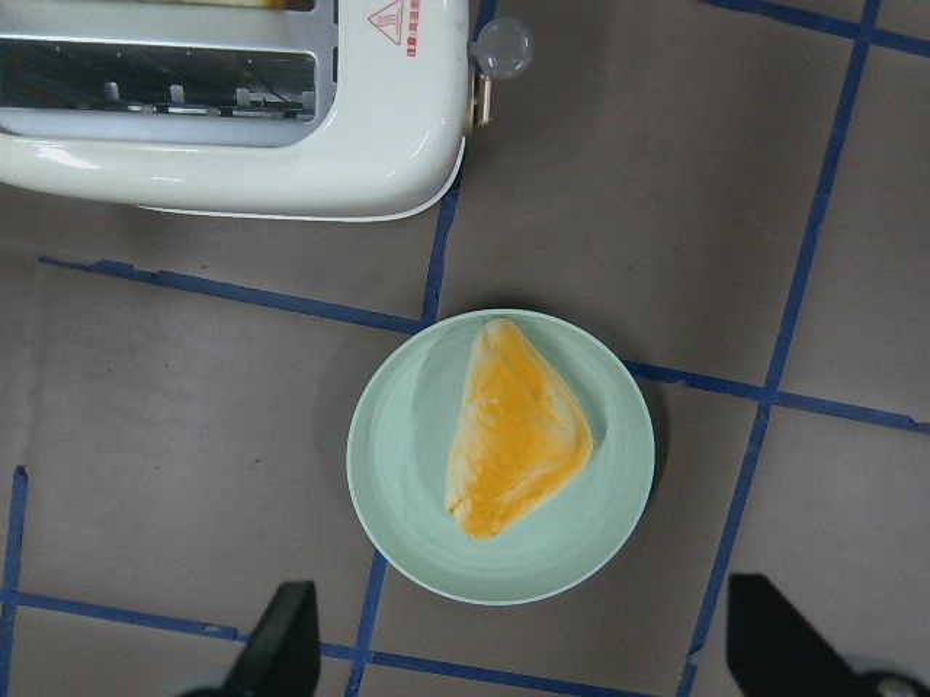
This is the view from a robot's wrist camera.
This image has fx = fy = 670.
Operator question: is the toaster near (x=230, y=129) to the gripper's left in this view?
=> yes
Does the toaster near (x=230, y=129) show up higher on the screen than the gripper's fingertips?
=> Yes.
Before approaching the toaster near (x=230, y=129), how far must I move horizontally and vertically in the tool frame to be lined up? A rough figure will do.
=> The sideways and vertical offset from the gripper's axis to the toaster near (x=230, y=129) is 11 centimetres to the left and 14 centimetres up.
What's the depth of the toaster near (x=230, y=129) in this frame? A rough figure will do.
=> Relative to the camera, the toaster near (x=230, y=129) sits at a depth of 27 centimetres.
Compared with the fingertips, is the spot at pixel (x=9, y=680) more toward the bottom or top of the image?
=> The spot at pixel (x=9, y=680) is nearer the bottom of the image than the fingertips.
